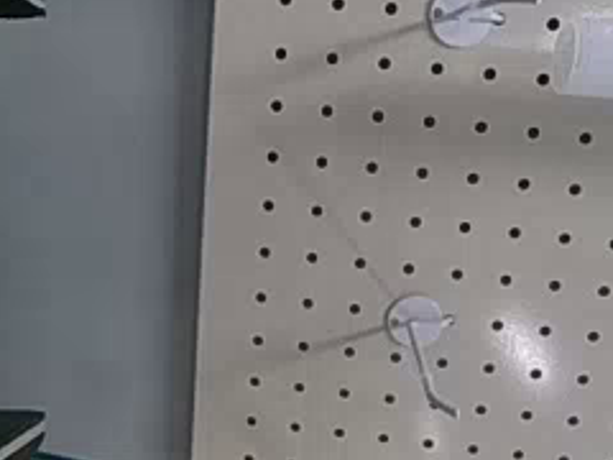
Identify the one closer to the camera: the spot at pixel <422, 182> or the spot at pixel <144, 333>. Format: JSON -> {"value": "spot at pixel <422, 182>"}
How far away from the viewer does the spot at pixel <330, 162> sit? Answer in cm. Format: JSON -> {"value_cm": 31.7}
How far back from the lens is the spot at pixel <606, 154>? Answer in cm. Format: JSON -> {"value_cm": 30.5}
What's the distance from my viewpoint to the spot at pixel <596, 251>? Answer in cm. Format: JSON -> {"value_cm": 31.8}
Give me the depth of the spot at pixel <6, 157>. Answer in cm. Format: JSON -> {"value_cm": 36.1}
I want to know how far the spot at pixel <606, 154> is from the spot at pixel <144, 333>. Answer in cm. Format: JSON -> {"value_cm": 31.2}
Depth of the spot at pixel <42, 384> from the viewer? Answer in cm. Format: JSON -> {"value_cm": 40.3}
